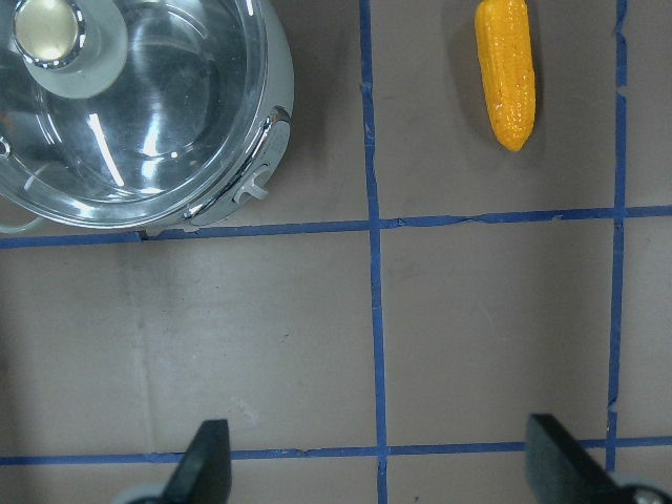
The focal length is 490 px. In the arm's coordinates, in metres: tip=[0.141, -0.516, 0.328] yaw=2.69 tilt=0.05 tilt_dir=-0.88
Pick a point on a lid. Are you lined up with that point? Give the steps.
Lid: pixel (131, 97)
Going straight down, the gripper lands at: (365, 286)
Error right in the image ≈ -0.189 m
Error up in the image ≈ 0.170 m
Image right, in the arm's axes = (cos(yaw), sin(yaw)) = (cos(2.69), sin(2.69)) = (-0.900, 0.436)
Image up, in the arm's axes = (-sin(yaw), cos(yaw)) = (-0.436, -0.900)
Move = error right · image right + error up · image up = -0.189 · (-0.900, 0.436) + 0.170 · (-0.436, -0.900) = (0.096, -0.235) m
Target = tip + move = (0.141, -0.516) + (0.096, -0.235) = (0.237, -0.751) m
Distance to move = √(0.096² + (-0.235)²) = 0.254 m
Lined up (within 0.02 m)? 0.254 ≥ 0.02, so no
